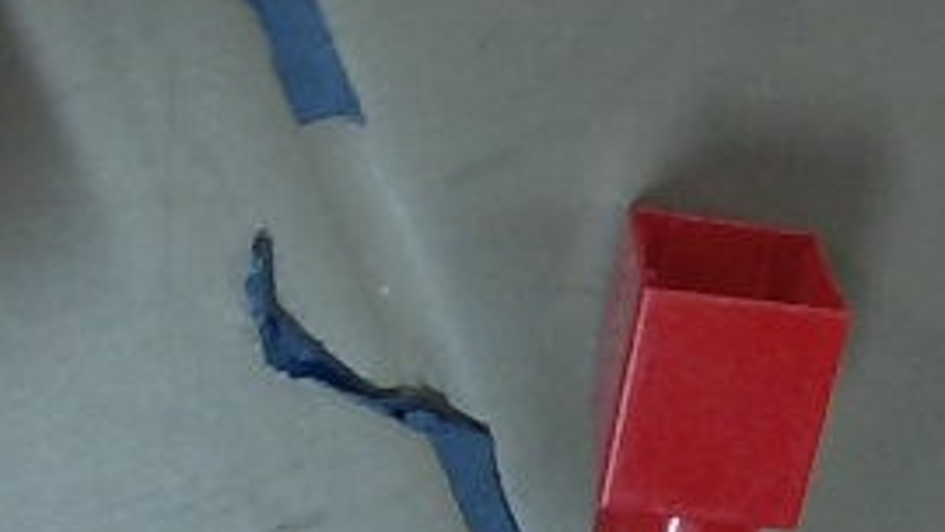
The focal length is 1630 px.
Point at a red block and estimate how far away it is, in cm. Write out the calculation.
Pixel: (729, 306)
Endpoints: (606, 397), (821, 430)
Span in pixels = sqrt((821 - 606)^2 + (430 - 397)^2) = 218 px
Actual span ≈ 3.2 cm
Depth = focal length * actual span / span in pixels = 1630 * 3.2 / 218 = 23.9 cm
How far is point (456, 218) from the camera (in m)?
0.257
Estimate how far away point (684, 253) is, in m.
0.248
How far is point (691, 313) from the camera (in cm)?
23.0
